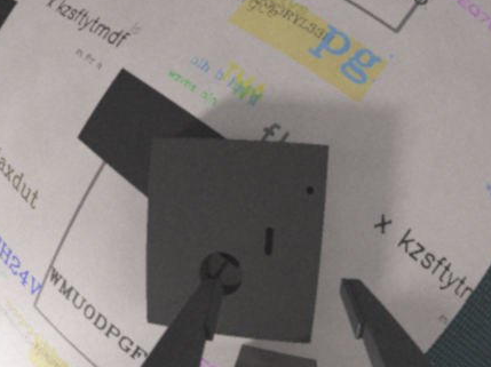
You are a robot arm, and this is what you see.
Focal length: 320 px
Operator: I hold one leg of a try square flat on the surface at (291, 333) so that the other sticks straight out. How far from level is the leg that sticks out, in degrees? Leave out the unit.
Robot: 90
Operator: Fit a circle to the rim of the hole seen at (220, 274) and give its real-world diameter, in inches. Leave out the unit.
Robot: 1
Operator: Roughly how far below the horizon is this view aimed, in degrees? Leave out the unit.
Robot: 82
